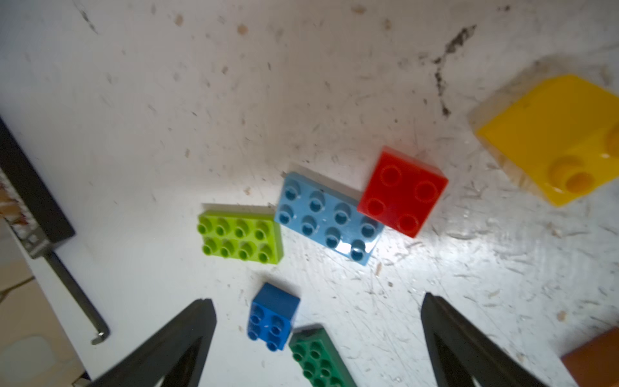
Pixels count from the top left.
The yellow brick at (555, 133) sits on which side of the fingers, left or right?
Right.
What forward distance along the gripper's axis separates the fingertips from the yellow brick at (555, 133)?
I'd say 0.015 m.
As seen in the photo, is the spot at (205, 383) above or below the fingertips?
The spot at (205, 383) appears below the fingertips in the photo.
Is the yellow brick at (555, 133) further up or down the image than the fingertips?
In the image, the yellow brick at (555, 133) appears further up.
